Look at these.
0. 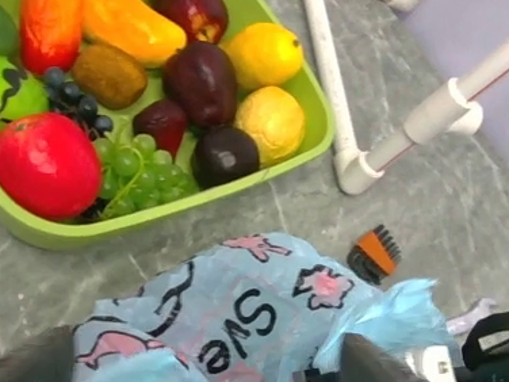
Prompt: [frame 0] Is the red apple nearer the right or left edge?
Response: left

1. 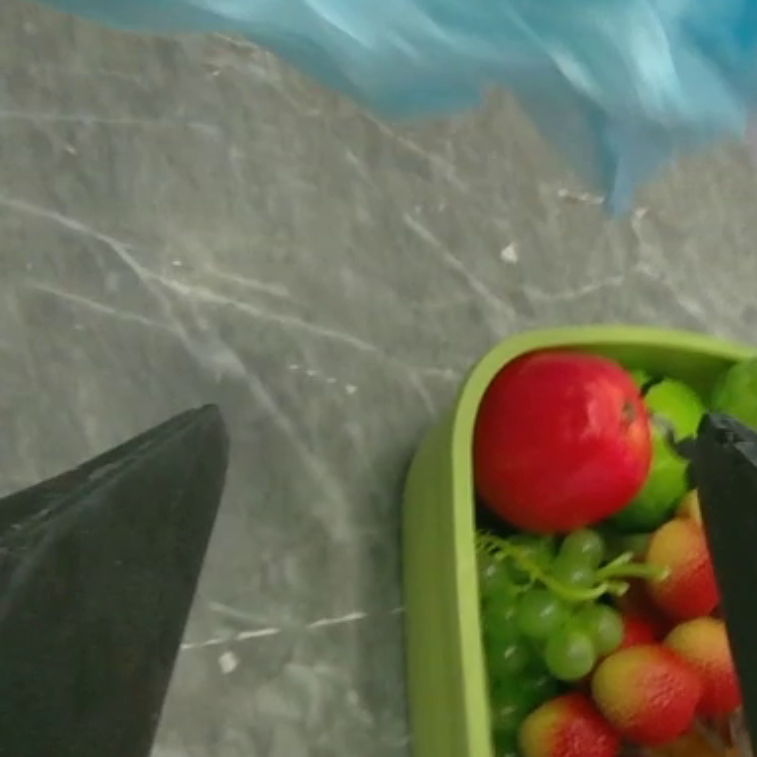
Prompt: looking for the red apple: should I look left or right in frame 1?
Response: right

